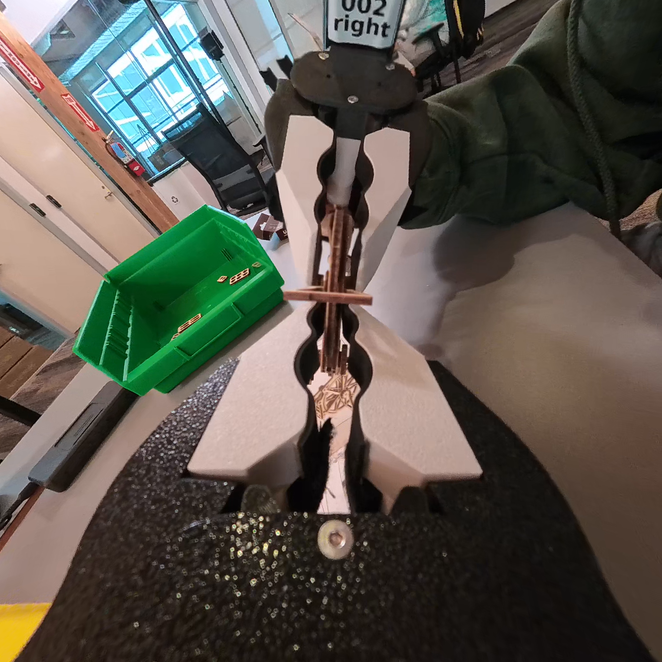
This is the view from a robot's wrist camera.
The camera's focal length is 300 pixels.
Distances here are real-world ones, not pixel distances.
Query: How far do you reckon the spot at (620, 225) is from the spot at (415, 94)?
Result: Approx. 19.7 cm.
Query: Which is the far one, the spot at (237, 285) or the spot at (415, 94)?
Result: The spot at (237, 285).
Query: quick check: the spot at (84, 202) or the spot at (490, 211) closer to cam?
Result: The spot at (490, 211).
Query: Need to know the nearer one: the spot at (425, 407) or the spot at (620, 225).
Result: The spot at (425, 407).
Query: Find the distance between the spot at (547, 296) and the camera.
Result: Approx. 21.3 cm.
Query: Between the spot at (425, 407) and the spot at (547, 296), what's the distance?
Result: Approx. 19.2 cm.
